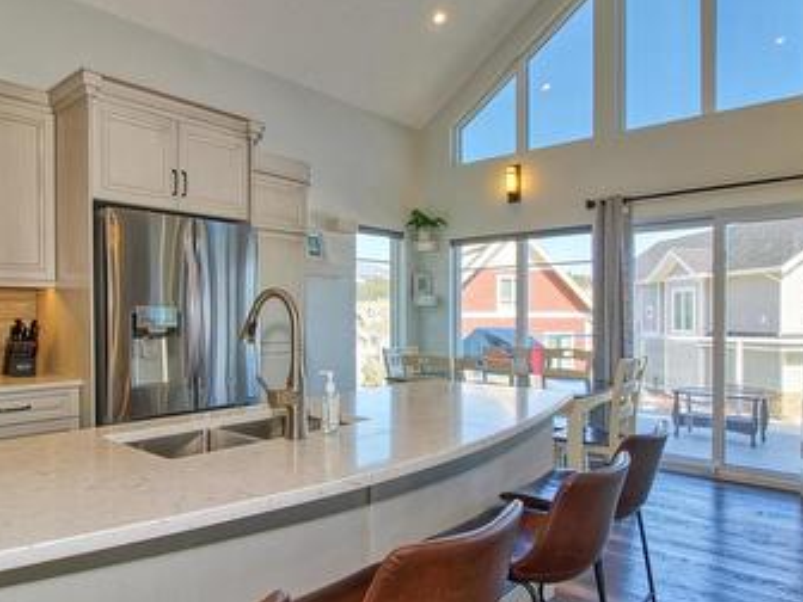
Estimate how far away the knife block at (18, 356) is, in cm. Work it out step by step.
Edges: (20, 340), (20, 377)
Actual size ≈ 19.7 cm
Size in the image = 377 - 340 = 37 px
Focal length ≈ 580 px
Depth = focal length * actual size / size in the image = 580 * 19.7 / 37 = 308.8 cm
